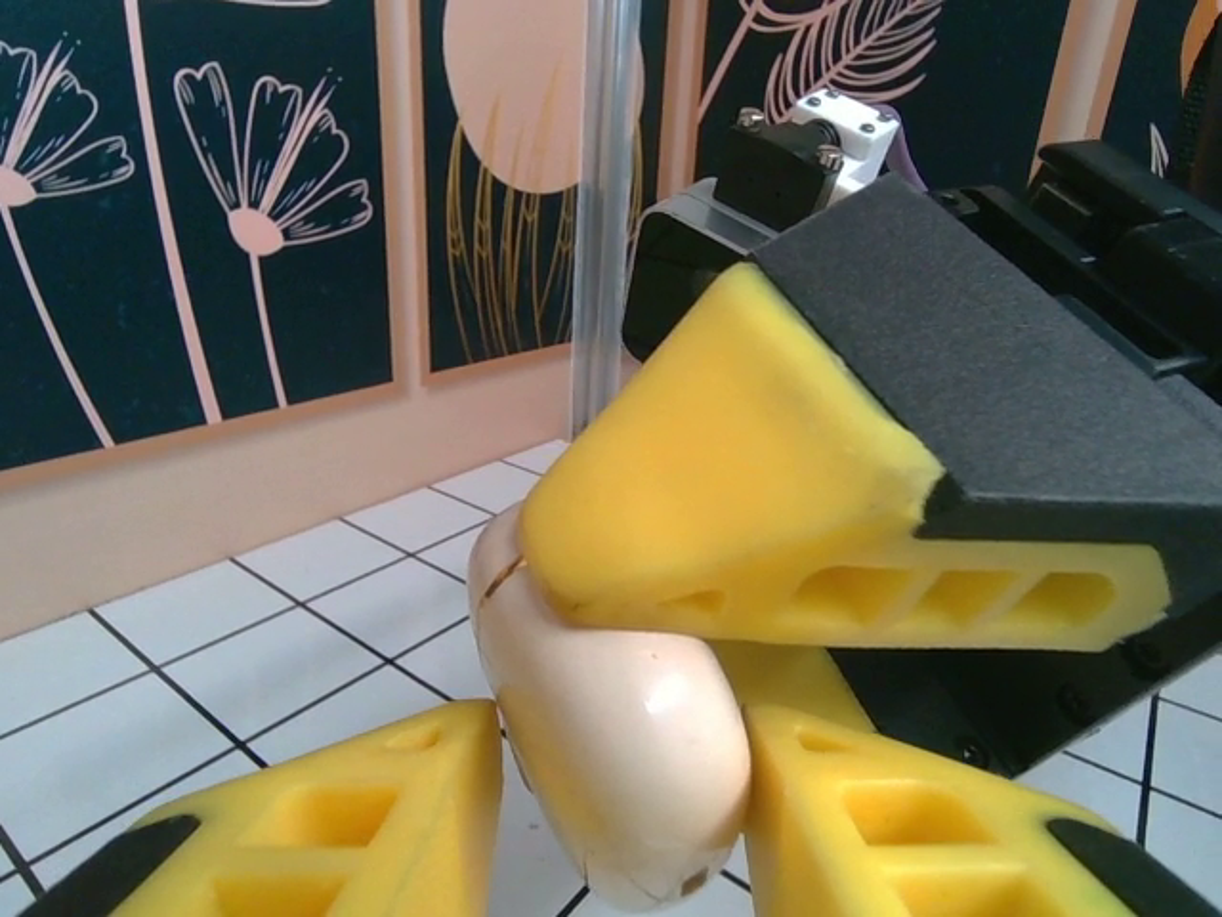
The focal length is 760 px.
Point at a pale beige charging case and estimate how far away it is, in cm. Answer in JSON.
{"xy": [615, 736], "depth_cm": 7.1}
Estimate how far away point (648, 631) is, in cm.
7.6
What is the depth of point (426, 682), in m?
0.467
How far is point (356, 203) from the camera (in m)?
0.607
